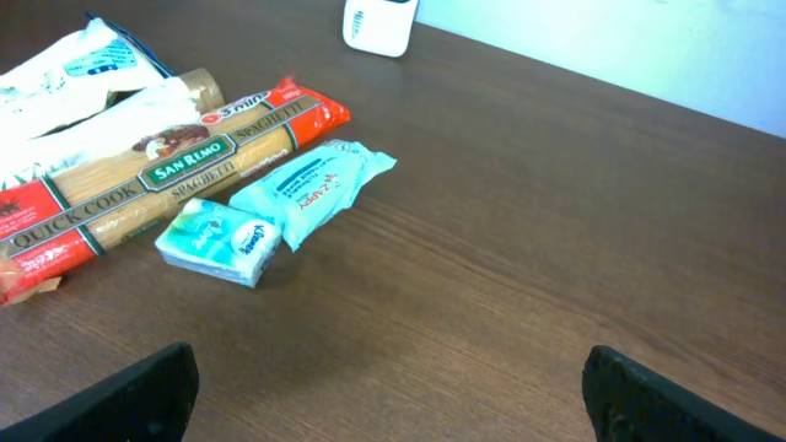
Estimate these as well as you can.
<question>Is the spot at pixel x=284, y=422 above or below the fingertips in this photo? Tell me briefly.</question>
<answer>In the photo, the spot at pixel x=284, y=422 is below the fingertips.</answer>
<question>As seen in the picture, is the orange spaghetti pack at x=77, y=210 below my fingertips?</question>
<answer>No.</answer>
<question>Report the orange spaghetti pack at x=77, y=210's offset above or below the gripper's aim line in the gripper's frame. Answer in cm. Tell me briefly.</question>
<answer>Move 4.3 cm down.</answer>
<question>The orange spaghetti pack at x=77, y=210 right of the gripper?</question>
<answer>no</answer>
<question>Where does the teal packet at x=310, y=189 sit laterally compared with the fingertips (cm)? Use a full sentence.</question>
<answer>Lining my fingers up with the teal packet at x=310, y=189 takes a sideways move of 6.6 cm to the left.</answer>
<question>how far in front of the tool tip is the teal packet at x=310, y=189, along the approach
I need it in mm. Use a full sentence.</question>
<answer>Along where the gripper points, the separation between its tips and the teal packet at x=310, y=189 is 233 mm.</answer>
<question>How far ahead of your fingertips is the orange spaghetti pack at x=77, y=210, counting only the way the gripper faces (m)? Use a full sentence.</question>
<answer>The forward distance from the fingertips along the tool axis to the orange spaghetti pack at x=77, y=210 is 0.191 m.</answer>
